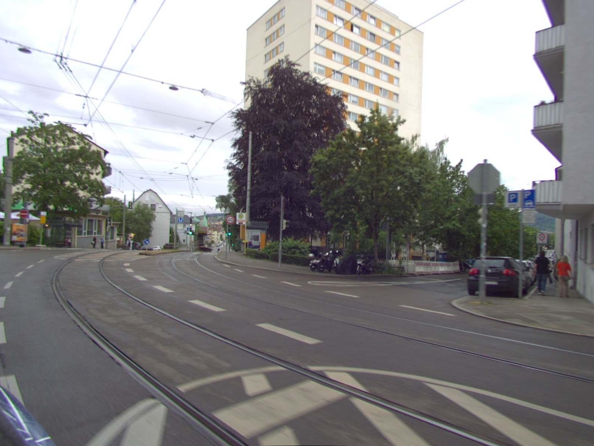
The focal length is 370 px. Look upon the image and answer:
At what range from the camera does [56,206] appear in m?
41.3

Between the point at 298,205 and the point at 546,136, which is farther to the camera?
the point at 298,205

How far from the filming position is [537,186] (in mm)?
12078

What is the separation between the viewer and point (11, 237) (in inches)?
1313

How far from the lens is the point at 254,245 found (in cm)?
2921

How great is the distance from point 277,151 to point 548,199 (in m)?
25.5

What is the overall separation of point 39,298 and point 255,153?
95.1 ft

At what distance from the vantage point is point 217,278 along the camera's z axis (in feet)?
44.9

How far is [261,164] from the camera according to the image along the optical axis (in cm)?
4070

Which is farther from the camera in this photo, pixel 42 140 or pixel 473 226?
pixel 42 140

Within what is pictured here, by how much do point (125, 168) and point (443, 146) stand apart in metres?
41.4

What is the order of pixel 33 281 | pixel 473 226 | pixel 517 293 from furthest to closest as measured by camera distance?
pixel 473 226 → pixel 517 293 → pixel 33 281

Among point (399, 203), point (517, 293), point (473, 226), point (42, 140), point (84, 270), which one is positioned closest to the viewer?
point (517, 293)

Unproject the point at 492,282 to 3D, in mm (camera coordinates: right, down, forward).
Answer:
(7010, 2067, 13086)

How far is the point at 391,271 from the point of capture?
74.4 ft

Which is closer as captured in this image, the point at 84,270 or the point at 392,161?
the point at 84,270

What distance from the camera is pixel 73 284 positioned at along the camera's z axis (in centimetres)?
1047

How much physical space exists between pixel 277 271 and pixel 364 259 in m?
5.56

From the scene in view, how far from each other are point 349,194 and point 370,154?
2.72 metres

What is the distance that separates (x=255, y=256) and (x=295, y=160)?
56.4ft

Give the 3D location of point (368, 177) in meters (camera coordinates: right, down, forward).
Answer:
(4.06, -2.53, 20.95)

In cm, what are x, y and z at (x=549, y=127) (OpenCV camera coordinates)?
(924, -340, 1329)

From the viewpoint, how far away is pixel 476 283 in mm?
13528
